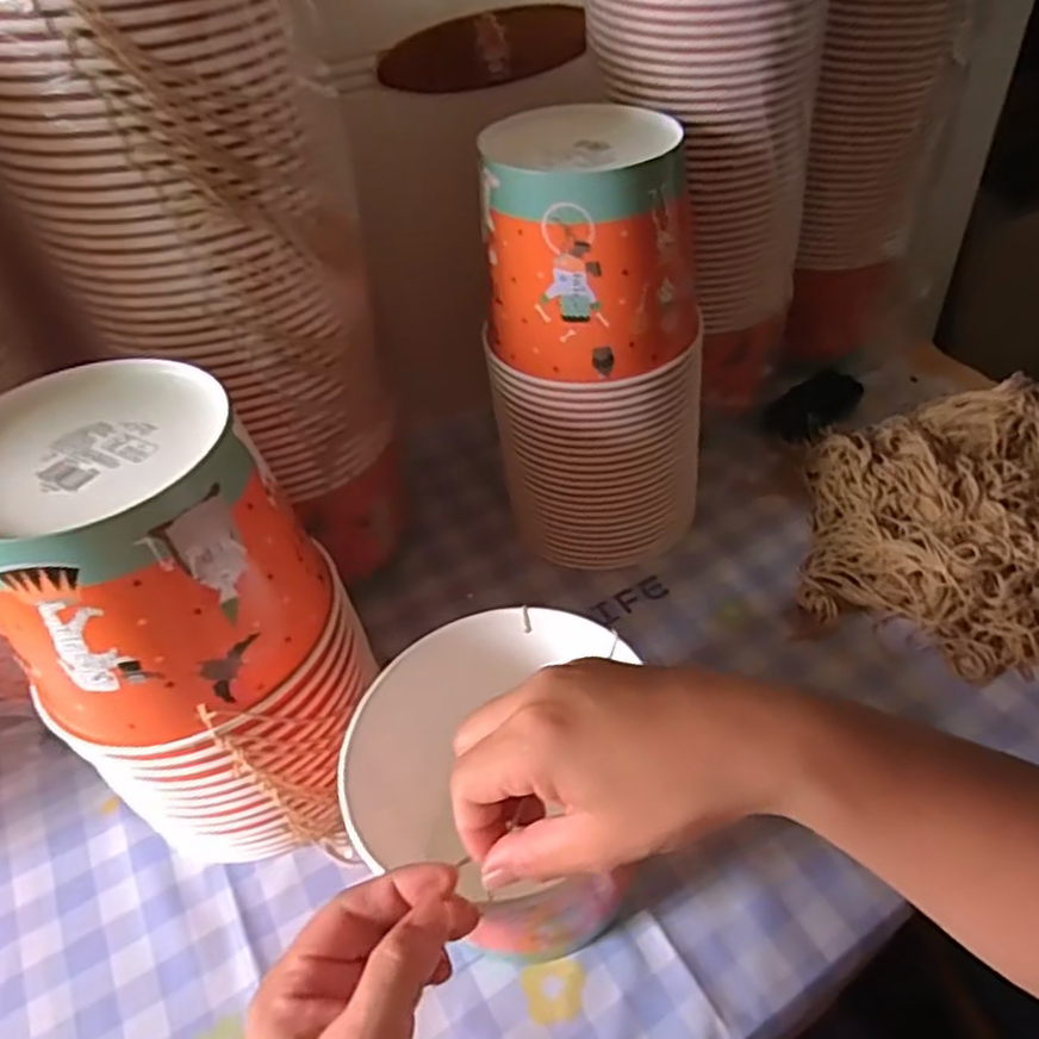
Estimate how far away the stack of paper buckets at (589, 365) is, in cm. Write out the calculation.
Edges: (586, 102), (600, 570)
Real size ≈ 34.9 cm
Apparent size = √((600 - 586)² + (570 - 102)²) = 468 px
Focal length ≈ 790 px
Distance = focal length × real size / apparent size = 790 × 34.9 / 468 = 58.9 cm
